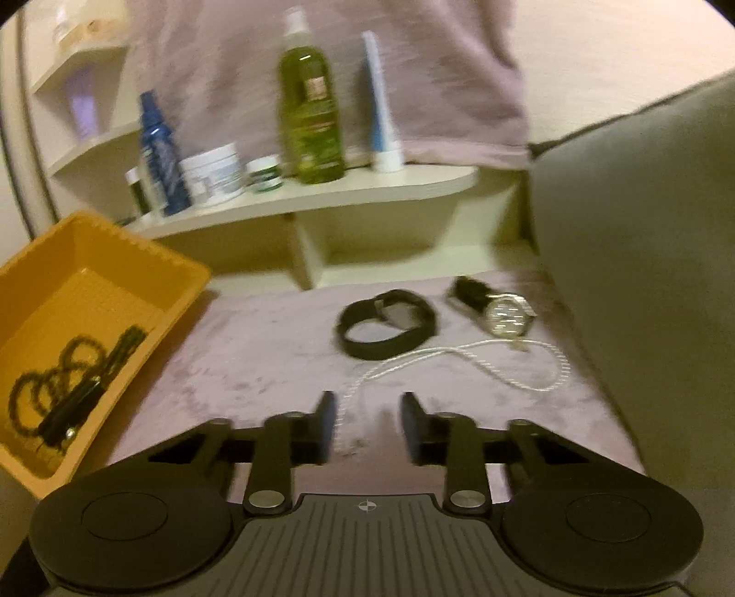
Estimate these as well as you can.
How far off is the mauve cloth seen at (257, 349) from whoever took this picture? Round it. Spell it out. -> Twenty-seven centimetres
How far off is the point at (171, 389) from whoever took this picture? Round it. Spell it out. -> Twenty-five centimetres
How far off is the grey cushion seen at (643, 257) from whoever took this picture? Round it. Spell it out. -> Fourteen centimetres
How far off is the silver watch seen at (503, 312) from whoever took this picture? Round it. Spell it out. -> Twenty-four centimetres
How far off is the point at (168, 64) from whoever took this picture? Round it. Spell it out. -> Twenty-seven centimetres
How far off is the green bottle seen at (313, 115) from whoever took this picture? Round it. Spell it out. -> Twenty-seven centimetres
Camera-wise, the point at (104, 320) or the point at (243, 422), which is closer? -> The point at (243, 422)
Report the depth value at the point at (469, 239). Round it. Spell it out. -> Thirty-eight centimetres
